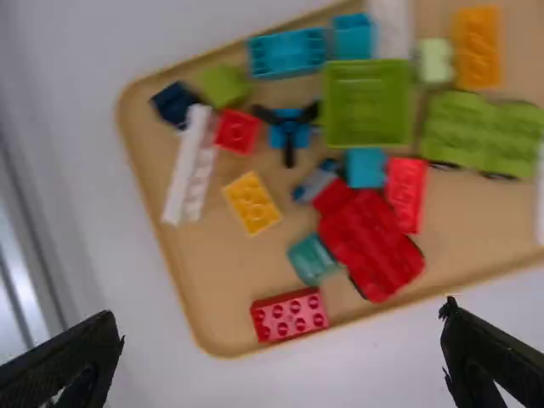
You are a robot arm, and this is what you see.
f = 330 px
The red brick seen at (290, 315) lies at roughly 28.7 cm from the camera.
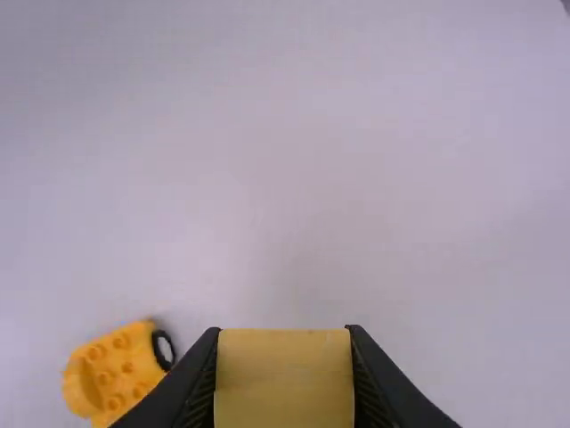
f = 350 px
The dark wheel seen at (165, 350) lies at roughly 23.1 cm from the camera.
